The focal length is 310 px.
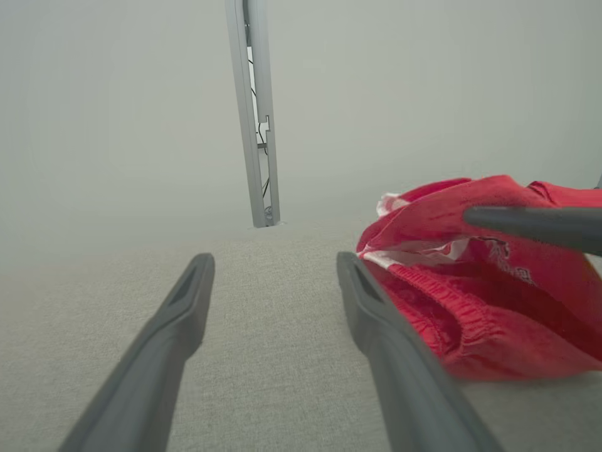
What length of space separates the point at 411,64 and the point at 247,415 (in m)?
0.752

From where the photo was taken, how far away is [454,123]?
2.561 feet

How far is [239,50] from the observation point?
61.8 cm

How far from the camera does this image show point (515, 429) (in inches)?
7.46

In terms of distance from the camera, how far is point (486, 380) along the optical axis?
0.212 metres

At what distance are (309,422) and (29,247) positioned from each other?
78.5cm

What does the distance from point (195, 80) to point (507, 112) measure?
0.747m

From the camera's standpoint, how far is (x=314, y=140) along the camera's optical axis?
728 mm

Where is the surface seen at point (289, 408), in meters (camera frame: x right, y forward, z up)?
(-0.008, 0.200, -0.123)

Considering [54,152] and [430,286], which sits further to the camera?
[54,152]

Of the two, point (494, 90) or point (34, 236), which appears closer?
point (34, 236)

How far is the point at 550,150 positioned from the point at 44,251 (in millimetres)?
1321

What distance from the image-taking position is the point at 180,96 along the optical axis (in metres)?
0.619

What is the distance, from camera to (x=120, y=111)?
600 millimetres

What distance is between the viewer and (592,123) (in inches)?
33.81

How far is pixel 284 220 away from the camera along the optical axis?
31.45 inches

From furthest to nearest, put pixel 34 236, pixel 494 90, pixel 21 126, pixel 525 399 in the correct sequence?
pixel 494 90 → pixel 34 236 → pixel 21 126 → pixel 525 399

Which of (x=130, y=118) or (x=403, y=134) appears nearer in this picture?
(x=130, y=118)

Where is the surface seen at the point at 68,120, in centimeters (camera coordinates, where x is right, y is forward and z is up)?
(-46.2, 58.0, 21.0)

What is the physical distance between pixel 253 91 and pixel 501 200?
1.948ft

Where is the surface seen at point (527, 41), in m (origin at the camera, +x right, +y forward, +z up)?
(0.522, 0.732, 0.426)

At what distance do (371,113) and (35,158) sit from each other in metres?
0.729

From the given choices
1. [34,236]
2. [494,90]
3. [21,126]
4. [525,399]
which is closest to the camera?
[525,399]
